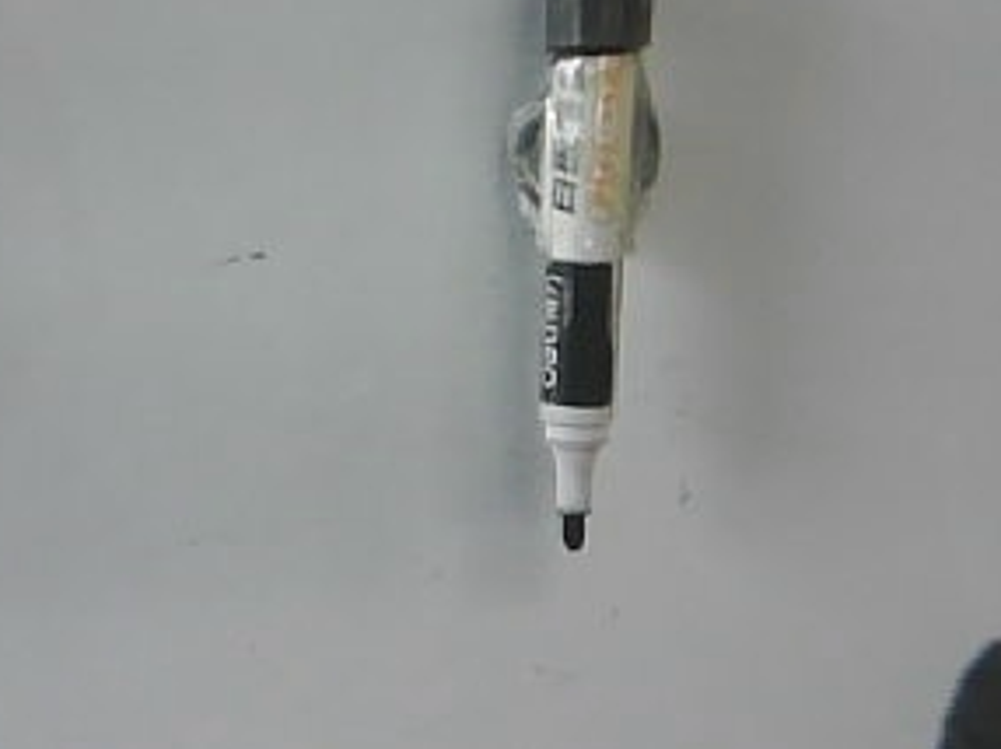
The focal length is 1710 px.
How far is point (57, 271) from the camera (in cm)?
35.1
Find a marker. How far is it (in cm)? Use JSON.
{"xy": [593, 159], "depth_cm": 31.7}
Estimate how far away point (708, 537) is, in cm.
36.3
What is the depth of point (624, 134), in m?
0.318
